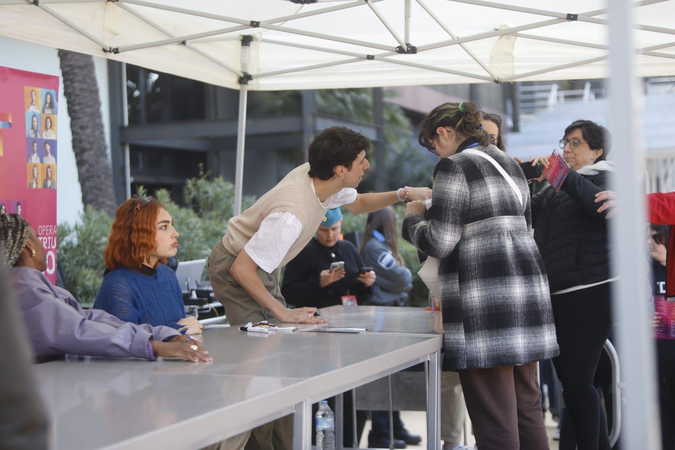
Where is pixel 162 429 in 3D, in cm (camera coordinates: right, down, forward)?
(-31, 36, 127)

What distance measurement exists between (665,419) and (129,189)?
25.2ft

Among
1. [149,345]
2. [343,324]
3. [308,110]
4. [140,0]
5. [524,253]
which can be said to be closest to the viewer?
[149,345]

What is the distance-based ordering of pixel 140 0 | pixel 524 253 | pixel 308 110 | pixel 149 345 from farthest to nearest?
1. pixel 308 110
2. pixel 140 0
3. pixel 524 253
4. pixel 149 345

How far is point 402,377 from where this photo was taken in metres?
4.14

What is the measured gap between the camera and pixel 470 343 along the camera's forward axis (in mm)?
2543

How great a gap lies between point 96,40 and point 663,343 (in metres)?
3.25

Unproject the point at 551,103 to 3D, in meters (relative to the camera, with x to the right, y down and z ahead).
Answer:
(5.00, -2.84, 16.89)

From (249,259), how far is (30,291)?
0.94 m

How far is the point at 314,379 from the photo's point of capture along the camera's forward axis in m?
1.77

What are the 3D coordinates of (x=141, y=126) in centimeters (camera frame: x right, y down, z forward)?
(-264, -132, 977)

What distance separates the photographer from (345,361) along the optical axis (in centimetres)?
204

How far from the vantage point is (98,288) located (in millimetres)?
6477

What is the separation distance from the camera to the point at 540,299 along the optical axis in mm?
2578

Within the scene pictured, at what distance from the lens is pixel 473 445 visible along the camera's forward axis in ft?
14.9

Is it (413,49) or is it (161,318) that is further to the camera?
(413,49)

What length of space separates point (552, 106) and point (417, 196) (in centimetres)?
1348

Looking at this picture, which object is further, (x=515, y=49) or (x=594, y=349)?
(x=515, y=49)

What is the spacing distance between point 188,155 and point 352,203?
8.49 metres

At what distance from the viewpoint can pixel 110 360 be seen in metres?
2.10

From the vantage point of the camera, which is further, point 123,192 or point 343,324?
point 123,192

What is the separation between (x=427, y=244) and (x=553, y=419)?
10.6 feet

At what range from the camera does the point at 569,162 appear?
11.2 ft
